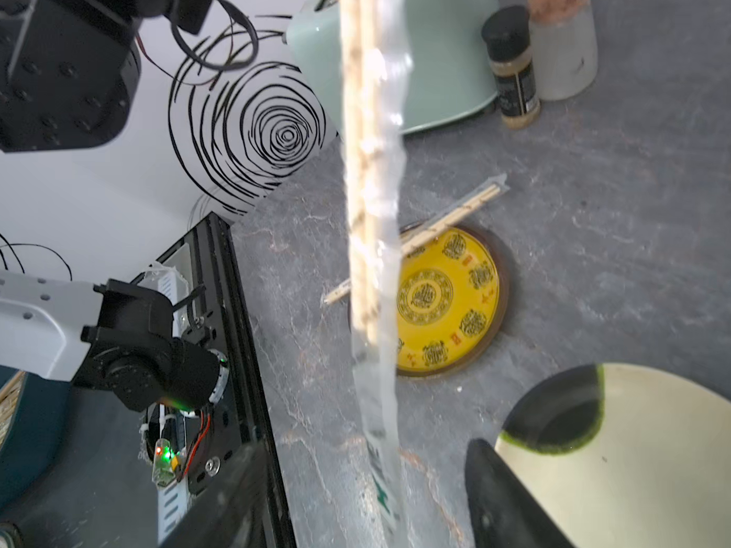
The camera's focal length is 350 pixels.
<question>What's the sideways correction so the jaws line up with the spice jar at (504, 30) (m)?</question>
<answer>Right 0.122 m.</answer>
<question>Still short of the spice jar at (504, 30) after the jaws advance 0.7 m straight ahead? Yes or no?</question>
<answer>No.</answer>
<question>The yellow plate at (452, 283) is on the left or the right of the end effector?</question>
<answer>Right.</answer>
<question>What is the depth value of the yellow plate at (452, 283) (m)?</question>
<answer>Approx. 0.325 m.</answer>
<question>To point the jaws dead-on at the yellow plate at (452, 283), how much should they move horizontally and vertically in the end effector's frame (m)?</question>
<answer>Right 0.080 m / down 0.078 m.</answer>
